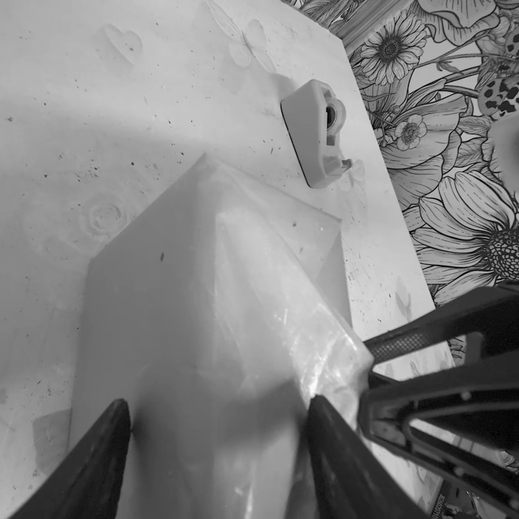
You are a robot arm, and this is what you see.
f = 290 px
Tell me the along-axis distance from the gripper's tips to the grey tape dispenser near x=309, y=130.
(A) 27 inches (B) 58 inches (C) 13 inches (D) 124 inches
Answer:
C
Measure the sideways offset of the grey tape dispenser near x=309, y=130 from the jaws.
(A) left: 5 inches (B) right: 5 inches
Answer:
B
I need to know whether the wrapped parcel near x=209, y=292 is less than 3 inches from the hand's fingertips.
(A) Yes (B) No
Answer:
A
